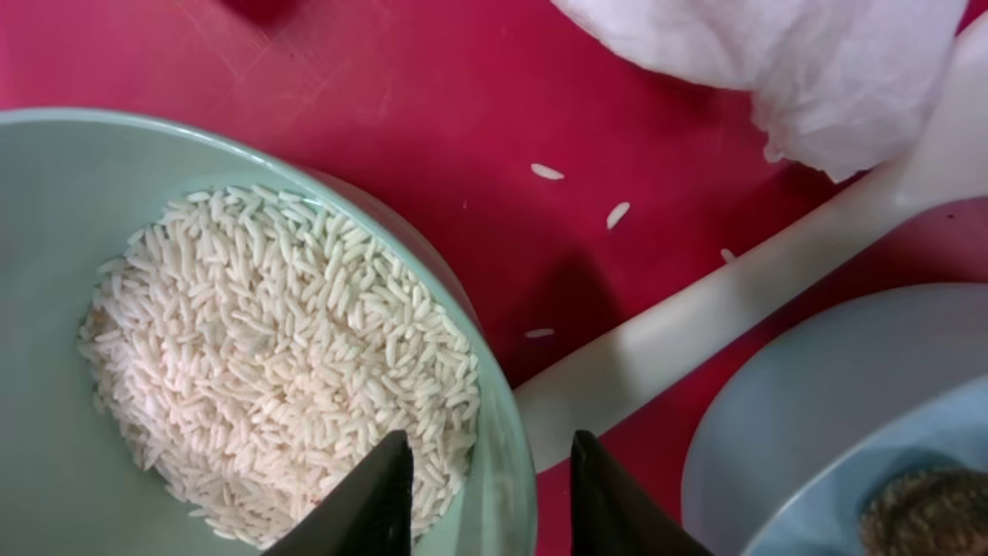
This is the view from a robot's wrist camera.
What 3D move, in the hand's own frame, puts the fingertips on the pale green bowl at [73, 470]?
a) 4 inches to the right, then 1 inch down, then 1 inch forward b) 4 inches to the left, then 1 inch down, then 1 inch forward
b
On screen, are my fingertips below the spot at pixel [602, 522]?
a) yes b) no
b
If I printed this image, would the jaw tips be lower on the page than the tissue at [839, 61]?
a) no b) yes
b
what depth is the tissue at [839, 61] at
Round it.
2 inches.
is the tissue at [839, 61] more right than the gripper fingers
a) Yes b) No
a
